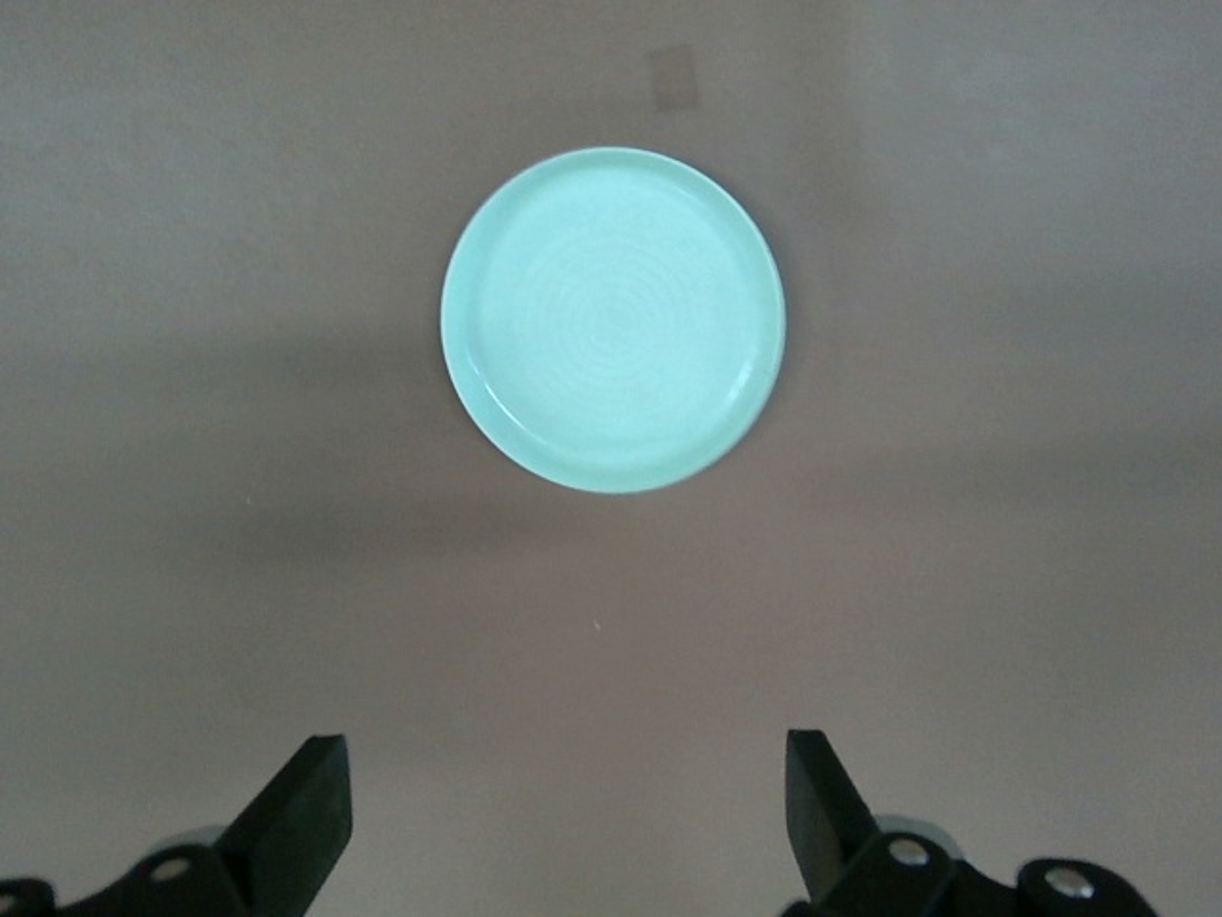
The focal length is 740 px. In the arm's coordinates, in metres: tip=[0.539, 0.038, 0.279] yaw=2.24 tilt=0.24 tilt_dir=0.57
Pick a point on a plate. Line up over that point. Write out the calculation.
Plate: at (613, 300)
Where the gripper would land: (609, 417)
Gap right in the picture ≈ 0.003 m
Gap up in the picture ≈ 0.067 m
Picture right, in the arm's axes = (cos(yaw), sin(yaw)) = (cos(2.24), sin(2.24)) = (-0.620, 0.784)
Picture up, in the arm's axes = (-sin(yaw), cos(yaw)) = (-0.784, -0.620)
Move = gap right × picture right + gap up × picture up = 0.003 × (-0.620, 0.784) + 0.067 × (-0.784, -0.620) = (-0.054, -0.039) m
Target = tip + move = (0.539, 0.038) + (-0.054, -0.039) = (0.485, -0.001) m
Distance to move = √((-0.054)² + (-0.039)²) = 0.067 m
Lined up to begin with (within 0.02 m)? 0.067 ≥ 0.02, so no
